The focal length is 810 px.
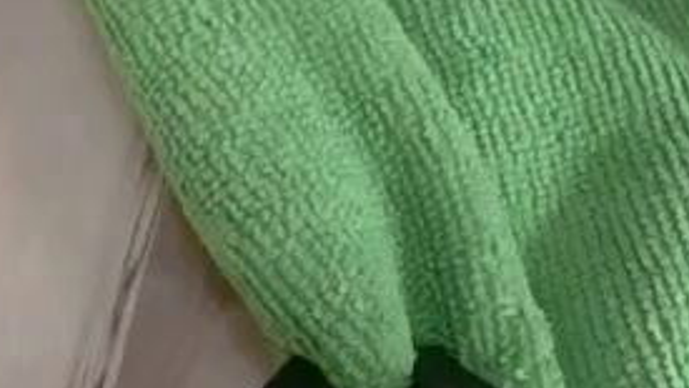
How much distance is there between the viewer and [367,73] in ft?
0.378

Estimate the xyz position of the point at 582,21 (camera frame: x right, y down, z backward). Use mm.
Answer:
(36, -26, -127)

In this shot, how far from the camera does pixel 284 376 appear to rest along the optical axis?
0.095m

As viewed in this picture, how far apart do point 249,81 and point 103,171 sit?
0.025 meters

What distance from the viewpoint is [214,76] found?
0.370 feet

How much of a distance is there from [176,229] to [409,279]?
3.4 centimetres

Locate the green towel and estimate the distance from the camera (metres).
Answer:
[397, 306], 0.102 metres

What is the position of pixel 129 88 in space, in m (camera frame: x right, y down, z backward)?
(-0.031, -0.015, -0.115)

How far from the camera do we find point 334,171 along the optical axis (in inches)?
4.27

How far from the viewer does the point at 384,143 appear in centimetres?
11.2

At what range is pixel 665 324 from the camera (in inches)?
4.24

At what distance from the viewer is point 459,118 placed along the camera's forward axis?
11.6cm

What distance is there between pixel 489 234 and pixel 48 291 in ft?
0.197

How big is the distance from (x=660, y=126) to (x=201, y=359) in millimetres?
73

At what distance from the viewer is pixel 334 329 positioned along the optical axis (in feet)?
0.323
